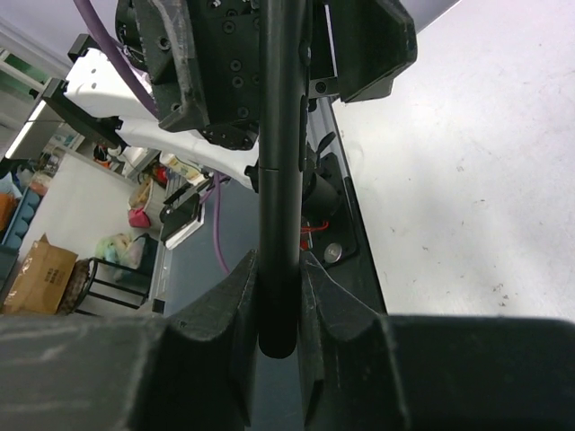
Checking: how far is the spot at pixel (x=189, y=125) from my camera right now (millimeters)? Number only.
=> 154
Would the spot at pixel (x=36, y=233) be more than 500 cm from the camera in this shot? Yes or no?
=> no
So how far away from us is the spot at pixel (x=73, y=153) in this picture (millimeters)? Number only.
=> 2772
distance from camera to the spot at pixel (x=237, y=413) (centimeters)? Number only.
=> 7.4
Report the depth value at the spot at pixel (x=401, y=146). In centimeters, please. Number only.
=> 49.9
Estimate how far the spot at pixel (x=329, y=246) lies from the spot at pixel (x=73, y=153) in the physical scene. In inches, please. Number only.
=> 114.5
